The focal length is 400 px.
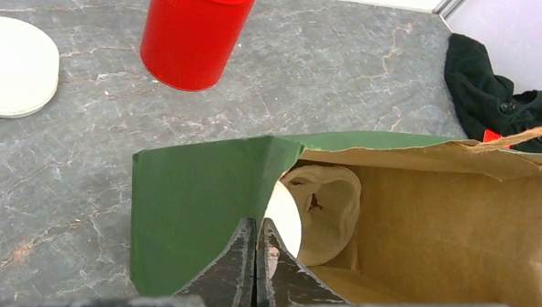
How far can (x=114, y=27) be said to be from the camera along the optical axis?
0.491 metres

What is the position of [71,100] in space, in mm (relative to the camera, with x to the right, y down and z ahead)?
(-210, -56, 416)

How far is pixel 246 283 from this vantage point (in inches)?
3.41

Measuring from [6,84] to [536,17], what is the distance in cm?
87.6

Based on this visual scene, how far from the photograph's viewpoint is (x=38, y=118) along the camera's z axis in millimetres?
391

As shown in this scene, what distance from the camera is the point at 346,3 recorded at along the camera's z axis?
752 mm

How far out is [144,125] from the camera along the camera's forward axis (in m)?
0.437

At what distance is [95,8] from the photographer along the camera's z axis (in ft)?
1.626

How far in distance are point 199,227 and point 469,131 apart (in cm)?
62.1

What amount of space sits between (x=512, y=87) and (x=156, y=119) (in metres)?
0.647

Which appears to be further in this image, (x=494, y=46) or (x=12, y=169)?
(x=494, y=46)

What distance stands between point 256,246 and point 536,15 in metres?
0.882

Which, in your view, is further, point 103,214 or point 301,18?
point 301,18

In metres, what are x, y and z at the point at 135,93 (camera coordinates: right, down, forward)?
(-0.155, -0.069, 0.454)

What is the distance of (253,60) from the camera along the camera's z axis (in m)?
0.564

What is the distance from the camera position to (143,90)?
0.461m

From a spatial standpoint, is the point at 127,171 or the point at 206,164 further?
the point at 127,171
